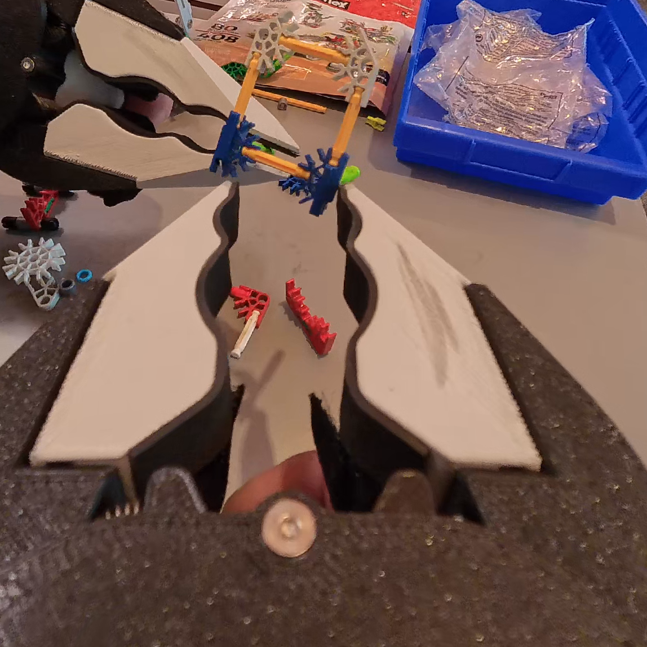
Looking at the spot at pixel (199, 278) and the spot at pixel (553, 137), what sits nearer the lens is the spot at pixel (199, 278).
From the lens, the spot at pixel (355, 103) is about 5.2 in away.
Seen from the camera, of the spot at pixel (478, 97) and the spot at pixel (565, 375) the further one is the spot at pixel (478, 97).
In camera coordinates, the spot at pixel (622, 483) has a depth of 2.7 in.
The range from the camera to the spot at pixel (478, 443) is 2.8 in.
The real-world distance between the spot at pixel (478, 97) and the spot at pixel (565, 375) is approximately 15.5 in.
